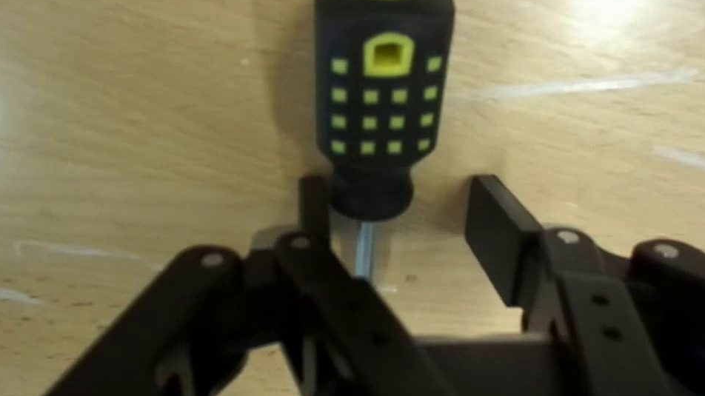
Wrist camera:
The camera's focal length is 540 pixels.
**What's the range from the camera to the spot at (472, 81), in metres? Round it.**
0.15 metres

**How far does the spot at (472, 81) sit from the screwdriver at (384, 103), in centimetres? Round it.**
4 centimetres

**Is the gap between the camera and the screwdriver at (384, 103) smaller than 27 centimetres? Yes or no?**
yes

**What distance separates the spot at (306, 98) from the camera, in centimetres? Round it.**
15 centimetres

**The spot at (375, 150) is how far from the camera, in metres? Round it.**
0.14 metres

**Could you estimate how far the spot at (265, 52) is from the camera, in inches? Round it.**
6 inches

